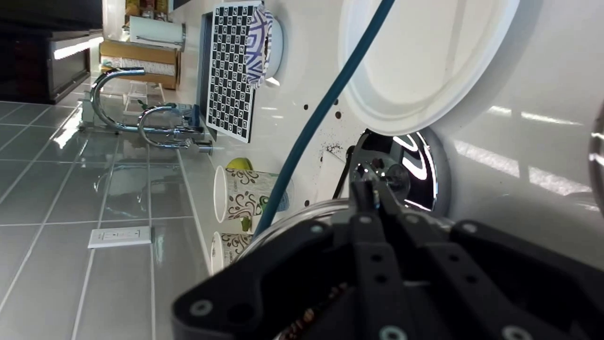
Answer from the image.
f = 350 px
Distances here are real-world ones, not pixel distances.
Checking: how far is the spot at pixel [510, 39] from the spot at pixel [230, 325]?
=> 254 millimeters.
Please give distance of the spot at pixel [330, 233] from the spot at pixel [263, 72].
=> 526 millimeters.
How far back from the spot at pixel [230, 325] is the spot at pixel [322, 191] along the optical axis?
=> 389 millimeters.
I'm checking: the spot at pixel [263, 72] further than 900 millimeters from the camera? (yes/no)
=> No.
